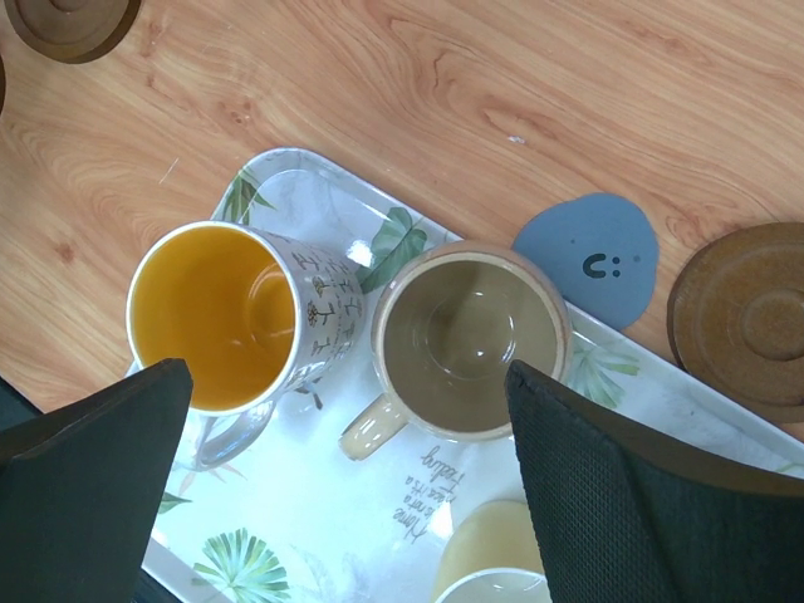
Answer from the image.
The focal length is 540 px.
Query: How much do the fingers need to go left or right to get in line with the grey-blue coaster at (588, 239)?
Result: 13.9 centimeters to the right
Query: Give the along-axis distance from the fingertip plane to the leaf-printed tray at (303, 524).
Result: approx. 3.7 centimeters
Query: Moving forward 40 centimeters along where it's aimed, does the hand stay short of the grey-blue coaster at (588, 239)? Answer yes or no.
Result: no
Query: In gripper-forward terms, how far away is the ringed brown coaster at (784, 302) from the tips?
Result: approx. 10.7 centimeters
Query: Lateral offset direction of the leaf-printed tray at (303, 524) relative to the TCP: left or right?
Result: left
